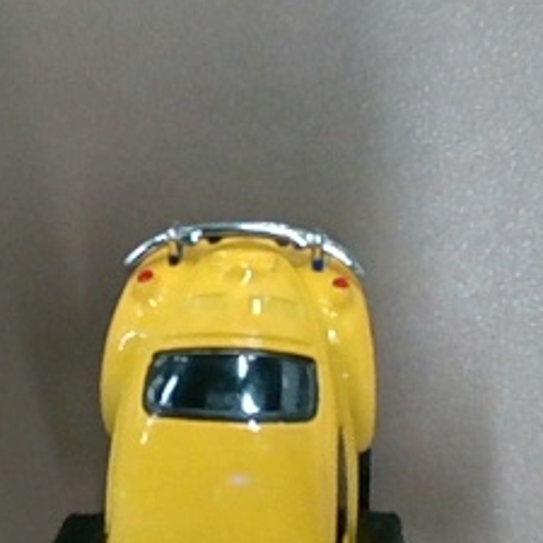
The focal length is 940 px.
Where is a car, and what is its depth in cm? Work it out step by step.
Position in the image: (240, 363)
Endpoints: (108, 498), (361, 506)
Span in the image = √((361 − 108)² + (506 − 498)²) = 253 px
Actual span ≈ 3.8 cm
Depth = focal length × actual span / span in the image = 940 × 3.8 / 253 = 14.1 cm
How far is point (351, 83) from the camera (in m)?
0.163
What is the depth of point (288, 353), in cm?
13.8
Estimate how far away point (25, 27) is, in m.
0.165
